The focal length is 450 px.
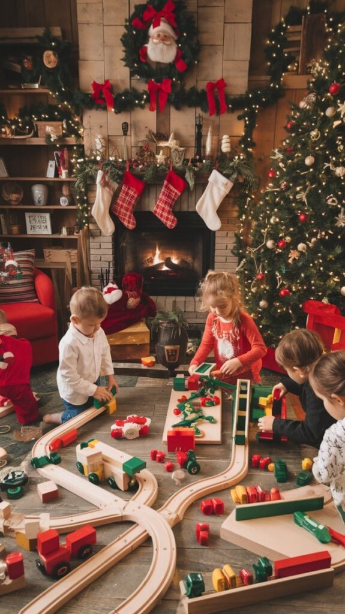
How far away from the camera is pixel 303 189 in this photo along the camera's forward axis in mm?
3291

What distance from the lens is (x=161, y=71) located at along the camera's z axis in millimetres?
3959

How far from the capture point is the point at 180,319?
338 centimetres

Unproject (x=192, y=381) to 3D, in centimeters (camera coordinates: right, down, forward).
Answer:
(10, 36, 216)

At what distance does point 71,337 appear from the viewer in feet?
7.07

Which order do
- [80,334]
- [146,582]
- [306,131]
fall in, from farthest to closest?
[306,131] > [80,334] > [146,582]

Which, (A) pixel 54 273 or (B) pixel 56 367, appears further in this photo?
(A) pixel 54 273

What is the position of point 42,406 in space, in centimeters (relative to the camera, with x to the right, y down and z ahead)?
(-90, 69, 309)

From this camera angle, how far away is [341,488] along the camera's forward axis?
4.57 feet

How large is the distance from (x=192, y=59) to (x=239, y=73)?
1.46 feet

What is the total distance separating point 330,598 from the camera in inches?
45.2

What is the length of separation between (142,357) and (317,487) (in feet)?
8.30

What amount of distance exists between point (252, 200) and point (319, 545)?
11.4 ft

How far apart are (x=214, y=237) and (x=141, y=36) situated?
1.90 meters

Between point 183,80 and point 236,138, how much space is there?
0.71m

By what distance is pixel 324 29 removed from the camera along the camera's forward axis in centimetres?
391

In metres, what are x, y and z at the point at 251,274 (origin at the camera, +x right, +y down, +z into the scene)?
(0.68, -0.28, 3.86)

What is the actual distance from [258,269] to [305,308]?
67 centimetres

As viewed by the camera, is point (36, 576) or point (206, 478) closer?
point (36, 576)

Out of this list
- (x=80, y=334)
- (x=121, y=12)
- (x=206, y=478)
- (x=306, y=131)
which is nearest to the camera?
(x=206, y=478)

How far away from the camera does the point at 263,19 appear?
13.7 ft

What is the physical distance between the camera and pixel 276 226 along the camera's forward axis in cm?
350
